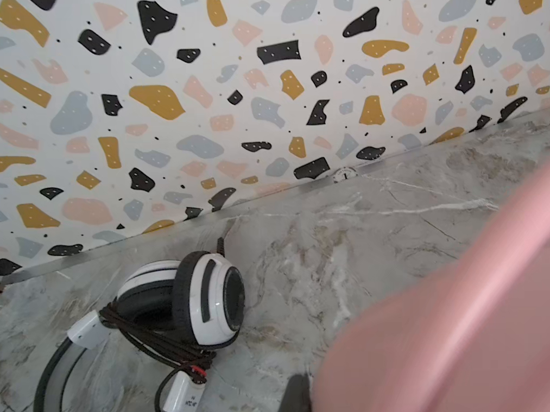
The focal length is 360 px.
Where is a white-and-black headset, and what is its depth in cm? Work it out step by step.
Location: (176, 310)
Edges: (92, 311), (197, 404)
Size in the image = sqrt((197 - 92)^2 + (404 - 311)^2) = 140 px
True size: about 15.1 cm
Distance = focal length * true size / size in the image = 360 * 15.1 / 140 = 38.8 cm
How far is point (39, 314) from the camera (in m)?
0.497
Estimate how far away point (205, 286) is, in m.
0.379
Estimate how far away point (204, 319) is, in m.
0.370
